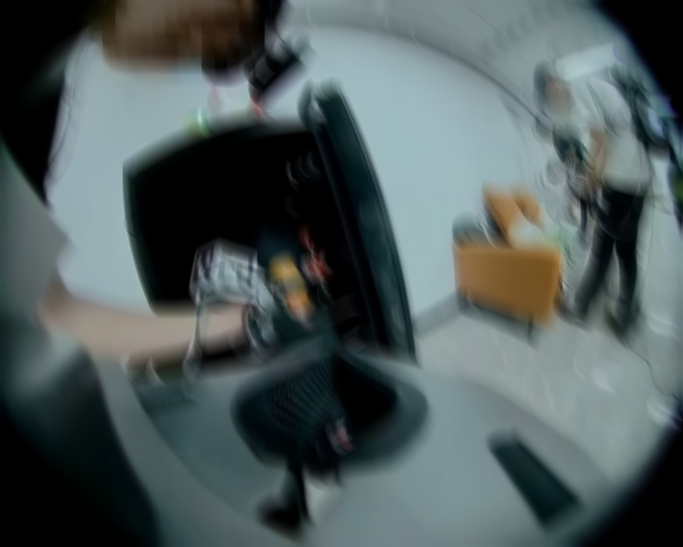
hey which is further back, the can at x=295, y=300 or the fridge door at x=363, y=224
the can
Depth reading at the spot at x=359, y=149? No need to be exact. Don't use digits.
one hundred ninety-eight millimetres
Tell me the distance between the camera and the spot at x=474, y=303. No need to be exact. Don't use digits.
one thousand fifteen millimetres
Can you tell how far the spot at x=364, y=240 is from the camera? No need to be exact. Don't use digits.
two hundred twenty-eight millimetres
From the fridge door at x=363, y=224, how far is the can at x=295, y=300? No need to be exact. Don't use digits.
two hundred two millimetres
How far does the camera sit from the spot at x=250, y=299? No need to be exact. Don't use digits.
two hundred seven millimetres
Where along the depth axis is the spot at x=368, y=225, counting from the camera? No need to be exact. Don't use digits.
two hundred twenty-two millimetres
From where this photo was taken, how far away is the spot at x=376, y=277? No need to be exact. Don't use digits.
two hundred thirty-eight millimetres
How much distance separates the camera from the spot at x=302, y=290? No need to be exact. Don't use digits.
three hundred twenty-five millimetres
